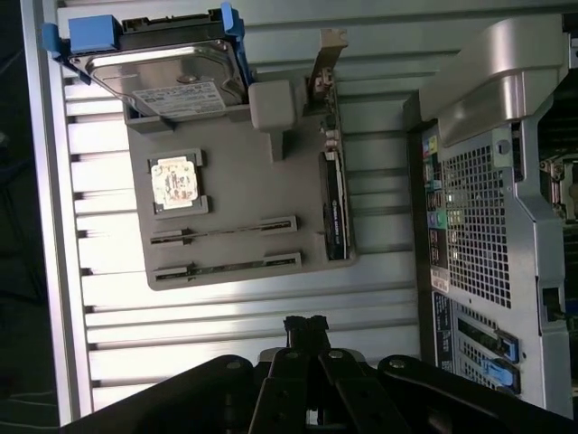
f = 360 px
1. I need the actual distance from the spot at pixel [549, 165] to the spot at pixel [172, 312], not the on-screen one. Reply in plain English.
About 41.1 centimetres.
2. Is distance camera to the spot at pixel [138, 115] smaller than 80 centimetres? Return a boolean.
true
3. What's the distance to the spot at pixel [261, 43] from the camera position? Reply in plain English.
About 36.9 centimetres from the camera.
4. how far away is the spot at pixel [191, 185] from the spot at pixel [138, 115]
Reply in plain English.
Just about 8.2 centimetres.
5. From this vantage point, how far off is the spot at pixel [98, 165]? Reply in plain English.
About 36.8 centimetres.
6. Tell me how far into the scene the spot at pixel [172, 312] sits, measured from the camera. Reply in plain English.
Close to 37.2 centimetres.
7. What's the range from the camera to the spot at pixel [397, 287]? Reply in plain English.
37.1 centimetres, roughly.
